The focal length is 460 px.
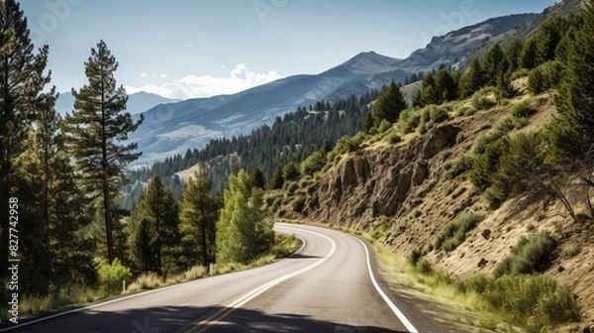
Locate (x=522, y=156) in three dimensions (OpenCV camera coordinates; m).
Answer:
(9.44, -0.44, 19.27)

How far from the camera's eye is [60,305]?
12844mm

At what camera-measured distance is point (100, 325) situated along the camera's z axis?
8.82m

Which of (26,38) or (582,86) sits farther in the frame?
(26,38)

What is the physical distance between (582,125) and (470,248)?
21.7ft

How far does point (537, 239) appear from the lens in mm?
14234

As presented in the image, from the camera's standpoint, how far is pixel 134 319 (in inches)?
369

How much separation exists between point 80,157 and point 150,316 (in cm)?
2340

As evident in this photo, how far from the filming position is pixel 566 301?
1001cm

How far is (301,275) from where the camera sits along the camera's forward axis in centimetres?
2206

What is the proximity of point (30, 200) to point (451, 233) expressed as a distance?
21276 mm

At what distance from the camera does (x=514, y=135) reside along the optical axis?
27000 millimetres

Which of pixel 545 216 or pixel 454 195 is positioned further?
pixel 454 195

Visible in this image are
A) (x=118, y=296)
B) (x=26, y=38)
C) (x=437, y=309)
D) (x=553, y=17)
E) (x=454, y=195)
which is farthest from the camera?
(x=553, y=17)

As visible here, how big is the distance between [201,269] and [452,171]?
20.5 metres

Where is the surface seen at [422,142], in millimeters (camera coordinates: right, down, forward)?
(12332, -2388, 45250)

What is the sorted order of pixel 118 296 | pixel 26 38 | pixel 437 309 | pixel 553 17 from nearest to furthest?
pixel 437 309 < pixel 118 296 < pixel 26 38 < pixel 553 17

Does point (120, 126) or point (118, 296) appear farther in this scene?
point (120, 126)

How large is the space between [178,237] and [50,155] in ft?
89.0

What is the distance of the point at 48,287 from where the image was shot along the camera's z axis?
20969mm

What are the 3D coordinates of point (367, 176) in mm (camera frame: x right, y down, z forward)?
(8539, 1254, 55438)

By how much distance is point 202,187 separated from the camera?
48625 millimetres

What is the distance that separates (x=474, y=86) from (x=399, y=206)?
19.4 metres
